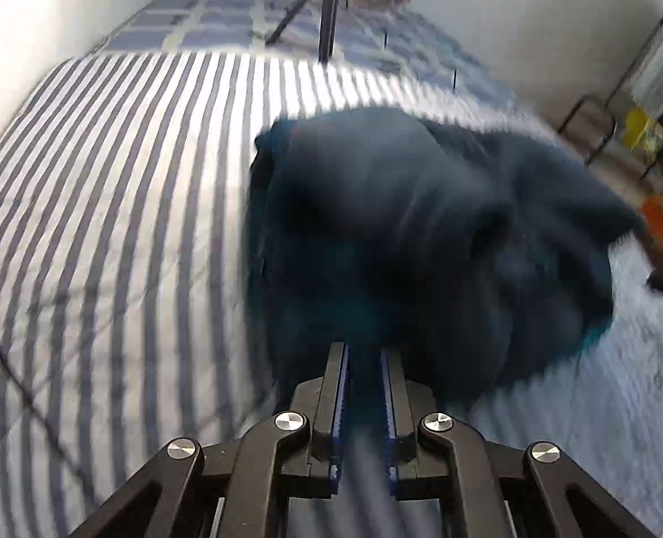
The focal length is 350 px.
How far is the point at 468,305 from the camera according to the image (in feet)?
0.536

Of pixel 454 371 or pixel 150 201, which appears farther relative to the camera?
pixel 150 201

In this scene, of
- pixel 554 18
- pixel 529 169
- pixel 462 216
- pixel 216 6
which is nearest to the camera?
pixel 462 216

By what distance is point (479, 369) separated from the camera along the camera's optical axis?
0.163m

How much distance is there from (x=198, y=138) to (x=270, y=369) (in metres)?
0.232

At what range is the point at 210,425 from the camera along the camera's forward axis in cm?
16.6

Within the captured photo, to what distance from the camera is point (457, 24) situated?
138.4 centimetres

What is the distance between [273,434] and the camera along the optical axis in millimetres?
72

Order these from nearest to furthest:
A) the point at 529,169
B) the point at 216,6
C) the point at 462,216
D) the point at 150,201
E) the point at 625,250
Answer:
the point at 462,216 → the point at 529,169 → the point at 150,201 → the point at 625,250 → the point at 216,6

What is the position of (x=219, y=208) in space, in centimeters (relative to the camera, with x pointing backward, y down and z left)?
(-25.7, -4.6, 8.6)

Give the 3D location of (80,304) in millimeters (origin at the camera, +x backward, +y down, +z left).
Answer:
(-180, 22, 161)

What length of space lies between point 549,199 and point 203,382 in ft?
0.765

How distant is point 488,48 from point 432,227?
1969 millimetres

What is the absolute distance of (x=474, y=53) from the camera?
1533 millimetres

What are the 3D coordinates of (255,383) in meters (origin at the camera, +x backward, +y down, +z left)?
(-0.188, 0.065, 0.044)

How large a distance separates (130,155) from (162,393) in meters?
0.214

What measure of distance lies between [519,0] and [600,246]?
1.904 metres

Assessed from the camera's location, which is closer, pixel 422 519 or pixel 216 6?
pixel 422 519

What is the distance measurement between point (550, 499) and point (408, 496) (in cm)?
3.2

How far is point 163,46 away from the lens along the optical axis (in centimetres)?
46.5

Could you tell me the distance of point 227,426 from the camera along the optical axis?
0.554 ft

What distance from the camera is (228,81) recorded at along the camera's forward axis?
392 millimetres

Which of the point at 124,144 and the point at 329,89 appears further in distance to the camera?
the point at 329,89
